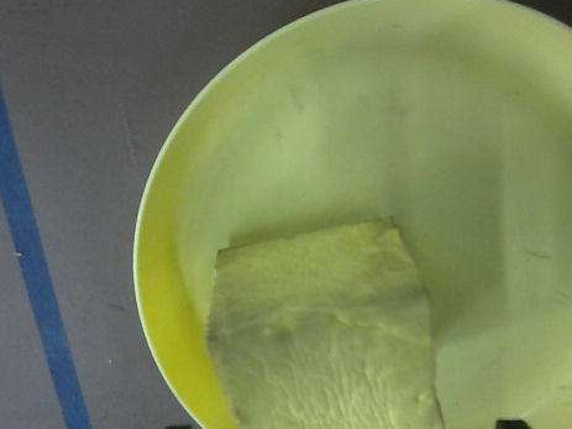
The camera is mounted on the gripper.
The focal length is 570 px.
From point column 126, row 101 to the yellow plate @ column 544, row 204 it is 0.148m.
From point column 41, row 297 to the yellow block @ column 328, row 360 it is 0.122m.
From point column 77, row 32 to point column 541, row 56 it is 0.149m.
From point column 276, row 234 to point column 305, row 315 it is 0.054m.
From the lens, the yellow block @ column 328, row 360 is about 0.156m away.
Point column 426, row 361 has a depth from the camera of 0.156m.
